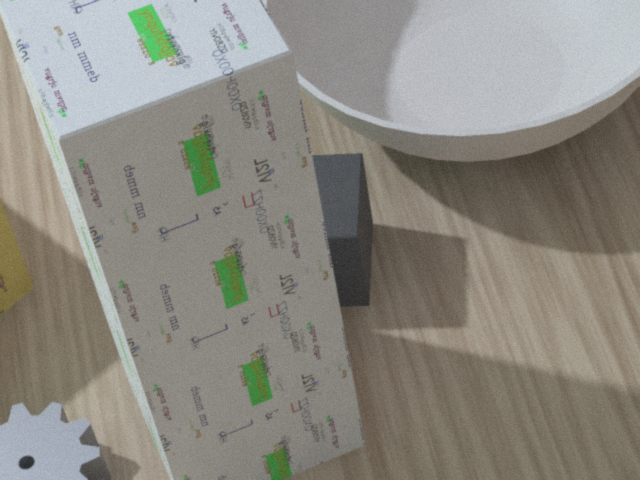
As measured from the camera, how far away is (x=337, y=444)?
2.089 ft

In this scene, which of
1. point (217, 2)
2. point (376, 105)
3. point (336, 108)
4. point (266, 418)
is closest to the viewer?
point (217, 2)

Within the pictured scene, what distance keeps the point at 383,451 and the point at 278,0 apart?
0.658 ft

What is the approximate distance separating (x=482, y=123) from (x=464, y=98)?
17 mm

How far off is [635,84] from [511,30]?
0.343 ft

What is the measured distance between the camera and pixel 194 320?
558 mm

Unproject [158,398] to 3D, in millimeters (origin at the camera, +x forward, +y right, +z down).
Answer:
(579, -52, 51)

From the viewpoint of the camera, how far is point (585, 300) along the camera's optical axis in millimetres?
675

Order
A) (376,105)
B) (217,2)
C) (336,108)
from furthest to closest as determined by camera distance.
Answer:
(376,105), (336,108), (217,2)

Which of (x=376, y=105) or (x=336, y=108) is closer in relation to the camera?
(x=336, y=108)

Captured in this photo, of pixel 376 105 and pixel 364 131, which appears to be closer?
pixel 364 131

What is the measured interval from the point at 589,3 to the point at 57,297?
25.6 centimetres

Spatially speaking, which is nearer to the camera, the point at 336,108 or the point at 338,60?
the point at 336,108

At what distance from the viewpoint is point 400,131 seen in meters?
0.667

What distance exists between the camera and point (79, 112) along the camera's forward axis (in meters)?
0.489

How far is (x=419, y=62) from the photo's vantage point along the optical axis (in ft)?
2.498

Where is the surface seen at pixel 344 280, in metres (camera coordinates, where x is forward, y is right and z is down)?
(0.673, 0.009, 0.015)

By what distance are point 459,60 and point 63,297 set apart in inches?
7.70

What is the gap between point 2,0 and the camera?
52.3 centimetres

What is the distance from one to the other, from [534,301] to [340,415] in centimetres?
9.8

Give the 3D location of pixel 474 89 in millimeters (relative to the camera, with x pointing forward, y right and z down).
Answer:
(747, 64, -63)

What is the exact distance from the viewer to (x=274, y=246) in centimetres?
54.9

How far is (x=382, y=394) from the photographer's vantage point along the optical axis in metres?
0.658
